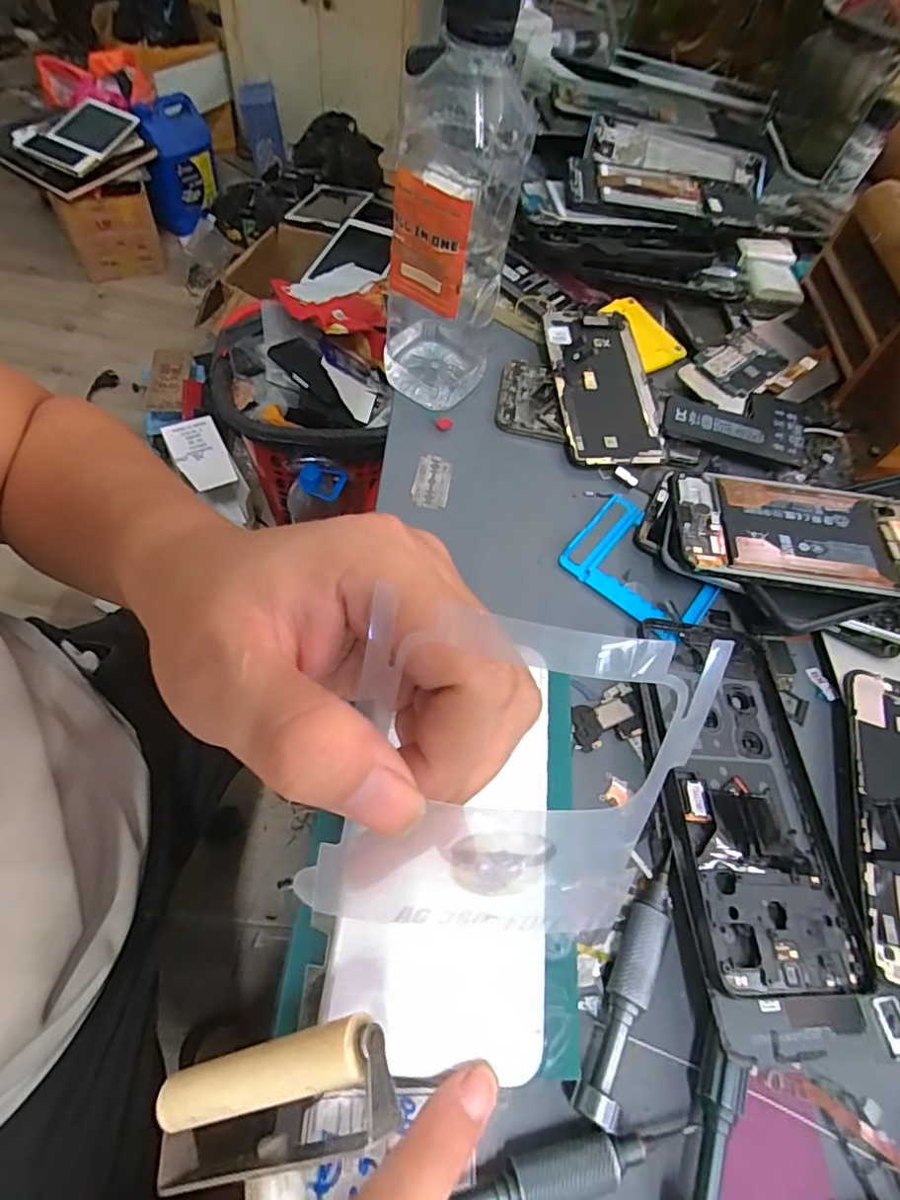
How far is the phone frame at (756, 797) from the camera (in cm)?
25.8
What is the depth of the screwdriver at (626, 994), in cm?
21.5
